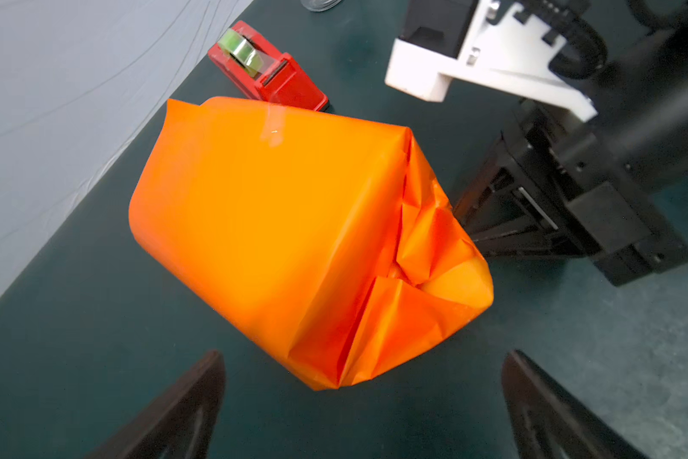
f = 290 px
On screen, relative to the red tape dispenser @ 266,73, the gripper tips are lower.
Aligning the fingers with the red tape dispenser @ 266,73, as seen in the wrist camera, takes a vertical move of 2.9 inches up.
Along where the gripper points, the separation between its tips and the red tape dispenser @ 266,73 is 9.3 inches.
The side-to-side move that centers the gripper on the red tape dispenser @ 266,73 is 3.5 inches left.
